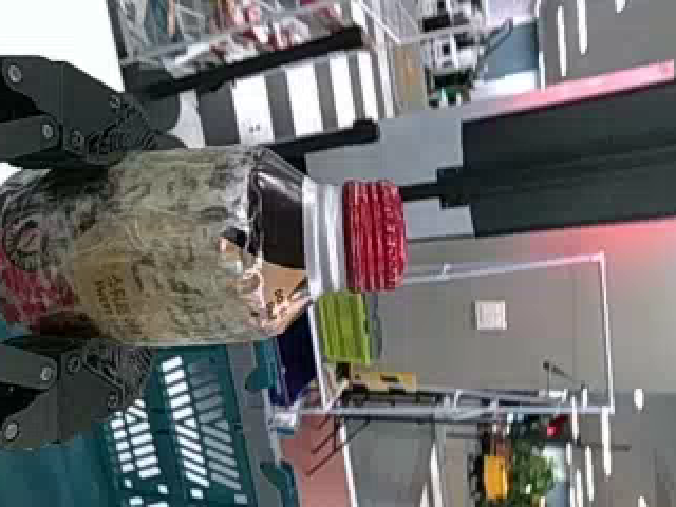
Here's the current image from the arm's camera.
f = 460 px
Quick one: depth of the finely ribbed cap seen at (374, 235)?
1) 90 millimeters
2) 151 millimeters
2
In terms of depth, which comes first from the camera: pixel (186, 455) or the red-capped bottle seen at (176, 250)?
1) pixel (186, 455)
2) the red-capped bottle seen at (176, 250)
2
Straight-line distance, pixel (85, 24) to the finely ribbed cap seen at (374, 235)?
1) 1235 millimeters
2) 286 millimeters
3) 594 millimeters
3
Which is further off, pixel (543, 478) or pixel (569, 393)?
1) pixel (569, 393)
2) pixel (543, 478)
2
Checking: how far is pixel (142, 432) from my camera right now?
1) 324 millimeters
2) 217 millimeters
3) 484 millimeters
3
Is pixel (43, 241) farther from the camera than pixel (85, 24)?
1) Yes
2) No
2
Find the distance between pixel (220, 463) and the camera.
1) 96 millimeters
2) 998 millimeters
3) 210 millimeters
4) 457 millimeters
4
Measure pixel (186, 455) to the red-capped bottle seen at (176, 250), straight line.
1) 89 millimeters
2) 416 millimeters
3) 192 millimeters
2
